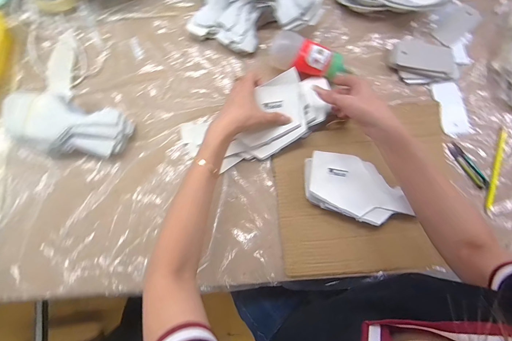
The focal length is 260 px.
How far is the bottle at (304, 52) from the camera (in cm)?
48.8
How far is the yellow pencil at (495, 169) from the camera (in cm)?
48.1
